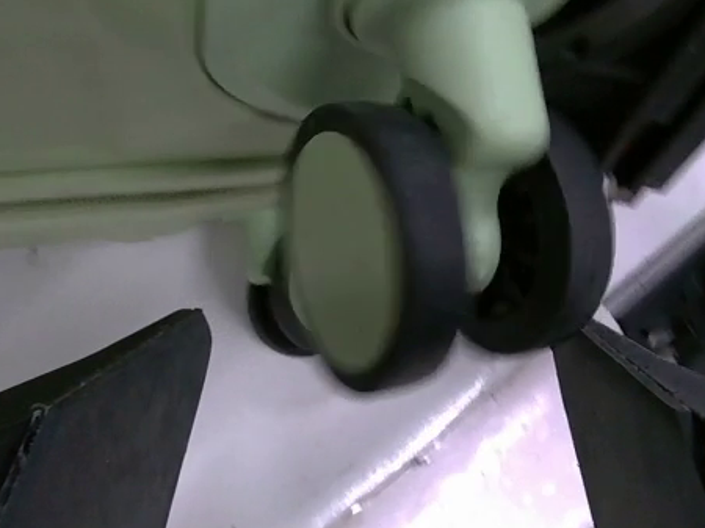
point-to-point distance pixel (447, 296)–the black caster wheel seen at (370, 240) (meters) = 0.015
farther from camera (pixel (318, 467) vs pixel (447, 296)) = pixel (318, 467)
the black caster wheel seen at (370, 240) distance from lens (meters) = 0.095
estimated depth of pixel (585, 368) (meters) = 0.122
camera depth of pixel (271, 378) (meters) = 0.303
